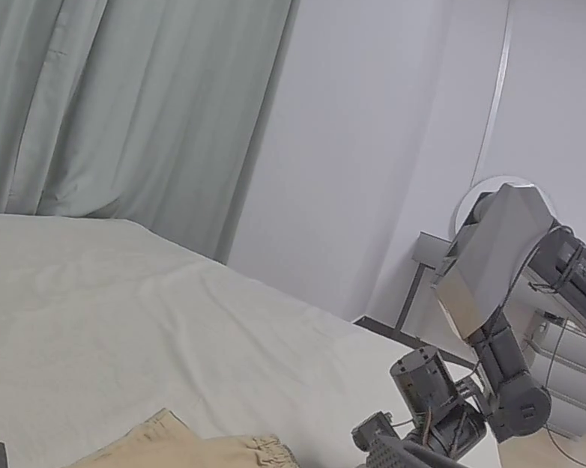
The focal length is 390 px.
In this image, the depth of the point at x=334, y=292 is roughly 7 ft.
Along the optical axis, the point at x=391, y=113 is offset behind the point at x=106, y=278 by 4 ft.
The direct distance between the point at x=125, y=256 and the point at x=214, y=85 works out to 3 ft.
